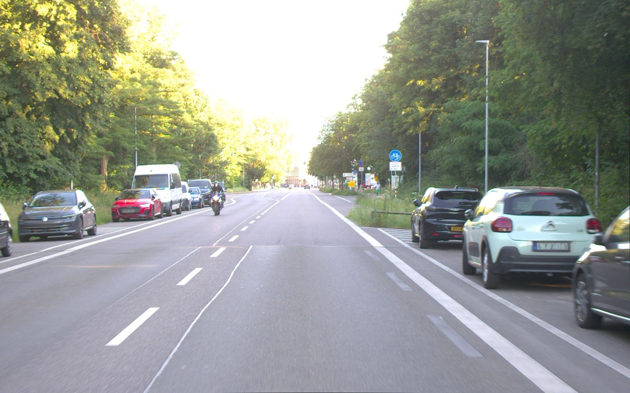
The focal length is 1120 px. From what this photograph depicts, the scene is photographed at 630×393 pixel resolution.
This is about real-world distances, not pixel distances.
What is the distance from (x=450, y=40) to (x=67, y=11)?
2635 cm

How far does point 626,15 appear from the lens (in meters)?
22.5

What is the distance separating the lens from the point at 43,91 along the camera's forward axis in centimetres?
5622

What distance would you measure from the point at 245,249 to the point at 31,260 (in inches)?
182

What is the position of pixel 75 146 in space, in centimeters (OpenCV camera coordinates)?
(-1204, -234, 5699)

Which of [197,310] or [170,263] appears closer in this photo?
[197,310]

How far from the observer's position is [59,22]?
55.0m

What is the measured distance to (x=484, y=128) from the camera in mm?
64758

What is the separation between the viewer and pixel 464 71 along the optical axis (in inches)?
2752

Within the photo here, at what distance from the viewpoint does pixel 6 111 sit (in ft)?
176

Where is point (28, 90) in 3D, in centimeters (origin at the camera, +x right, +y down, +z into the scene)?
(-1376, -490, 5441)

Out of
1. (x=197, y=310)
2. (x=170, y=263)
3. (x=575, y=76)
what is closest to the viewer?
(x=197, y=310)

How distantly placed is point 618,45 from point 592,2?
11.9ft

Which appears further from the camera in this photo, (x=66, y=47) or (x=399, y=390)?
(x=66, y=47)

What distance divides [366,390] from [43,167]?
48348mm

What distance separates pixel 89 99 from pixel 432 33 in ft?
90.1

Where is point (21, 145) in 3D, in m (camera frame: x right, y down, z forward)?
(-14.15, -2.25, 54.54)

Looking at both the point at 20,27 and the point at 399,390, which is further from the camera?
the point at 20,27

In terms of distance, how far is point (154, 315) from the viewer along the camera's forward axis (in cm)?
1268

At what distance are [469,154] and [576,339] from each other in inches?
2398

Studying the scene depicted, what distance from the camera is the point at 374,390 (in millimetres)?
8272

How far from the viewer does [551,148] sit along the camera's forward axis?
46.7 m

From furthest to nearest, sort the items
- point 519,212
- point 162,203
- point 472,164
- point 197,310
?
point 472,164 → point 162,203 → point 519,212 → point 197,310
